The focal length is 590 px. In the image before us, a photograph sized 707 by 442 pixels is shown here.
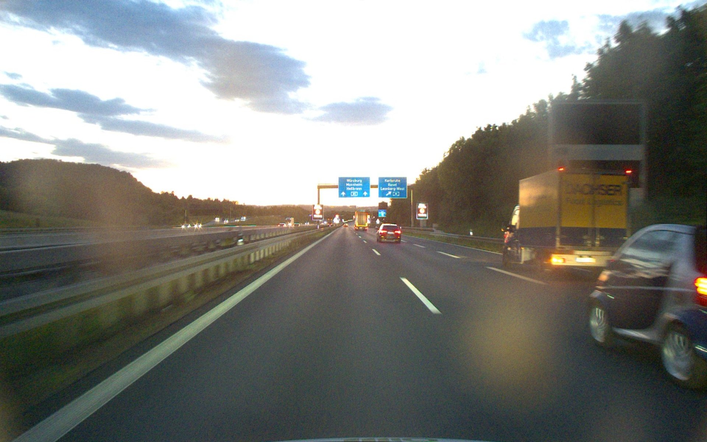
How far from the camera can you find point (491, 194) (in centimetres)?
6238

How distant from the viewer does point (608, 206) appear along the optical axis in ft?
46.2

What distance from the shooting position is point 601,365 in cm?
641

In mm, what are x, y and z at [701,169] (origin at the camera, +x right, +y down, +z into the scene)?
(15319, -2025, 26635)

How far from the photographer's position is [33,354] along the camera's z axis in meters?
6.75

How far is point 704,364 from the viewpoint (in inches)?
219

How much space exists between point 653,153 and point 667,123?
192cm

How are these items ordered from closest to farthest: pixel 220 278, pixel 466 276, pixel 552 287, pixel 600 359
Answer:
1. pixel 600 359
2. pixel 552 287
3. pixel 220 278
4. pixel 466 276

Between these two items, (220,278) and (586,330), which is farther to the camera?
(220,278)

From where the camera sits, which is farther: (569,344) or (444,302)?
(444,302)

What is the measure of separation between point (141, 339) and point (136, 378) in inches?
79.7

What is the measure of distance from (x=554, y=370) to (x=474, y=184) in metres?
65.6

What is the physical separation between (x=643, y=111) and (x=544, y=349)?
3292cm

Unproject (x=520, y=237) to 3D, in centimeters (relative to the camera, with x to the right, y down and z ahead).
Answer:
(538, 65, 1985)

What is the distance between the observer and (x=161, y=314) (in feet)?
31.8

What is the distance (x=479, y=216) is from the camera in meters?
70.8

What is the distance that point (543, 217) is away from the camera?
17.6m

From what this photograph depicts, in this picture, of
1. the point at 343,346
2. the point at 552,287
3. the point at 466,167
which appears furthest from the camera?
the point at 466,167

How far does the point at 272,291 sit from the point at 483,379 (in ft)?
24.7

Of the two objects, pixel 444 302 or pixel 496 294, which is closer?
pixel 444 302

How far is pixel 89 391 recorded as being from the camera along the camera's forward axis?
5.19 meters

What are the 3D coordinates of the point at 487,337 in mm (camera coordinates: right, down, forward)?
(1715, 1522, 7937)

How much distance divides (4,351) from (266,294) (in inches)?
248
